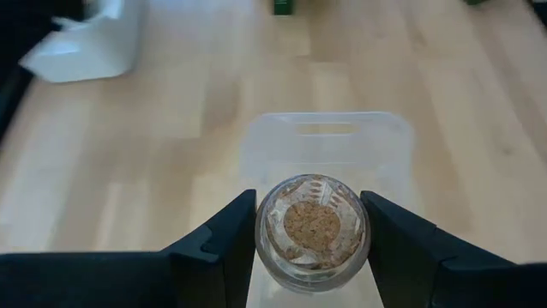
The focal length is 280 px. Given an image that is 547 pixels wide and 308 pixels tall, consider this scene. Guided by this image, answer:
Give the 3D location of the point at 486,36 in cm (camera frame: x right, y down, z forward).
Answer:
(29.5, -16.3, 37.9)

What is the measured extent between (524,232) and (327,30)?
1.082ft

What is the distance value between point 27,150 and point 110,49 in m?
0.155

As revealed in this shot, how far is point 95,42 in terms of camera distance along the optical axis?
323mm

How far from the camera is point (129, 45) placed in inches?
14.53

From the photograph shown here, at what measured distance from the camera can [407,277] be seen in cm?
6.9

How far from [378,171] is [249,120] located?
0.515ft

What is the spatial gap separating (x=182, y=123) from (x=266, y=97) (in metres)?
0.107

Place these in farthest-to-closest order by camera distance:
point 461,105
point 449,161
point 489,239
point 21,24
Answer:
point 461,105
point 449,161
point 489,239
point 21,24

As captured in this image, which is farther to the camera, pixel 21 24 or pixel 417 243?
pixel 21 24

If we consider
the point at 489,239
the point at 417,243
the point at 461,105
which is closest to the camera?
the point at 417,243

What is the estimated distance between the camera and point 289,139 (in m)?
0.319

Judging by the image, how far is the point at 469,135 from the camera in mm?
310

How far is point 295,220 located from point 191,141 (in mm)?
259

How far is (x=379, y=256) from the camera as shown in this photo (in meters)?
0.084

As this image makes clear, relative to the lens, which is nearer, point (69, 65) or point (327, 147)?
point (327, 147)

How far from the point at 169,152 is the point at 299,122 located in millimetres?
163

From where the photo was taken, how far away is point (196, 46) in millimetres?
394

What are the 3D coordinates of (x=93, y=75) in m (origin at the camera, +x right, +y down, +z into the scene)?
(-0.240, -0.105, 0.368)

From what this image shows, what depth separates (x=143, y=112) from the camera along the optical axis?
346 millimetres

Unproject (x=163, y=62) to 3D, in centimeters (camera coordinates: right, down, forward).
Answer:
(-15.2, -12.7, 38.3)

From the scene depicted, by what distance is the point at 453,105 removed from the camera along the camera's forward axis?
330 mm
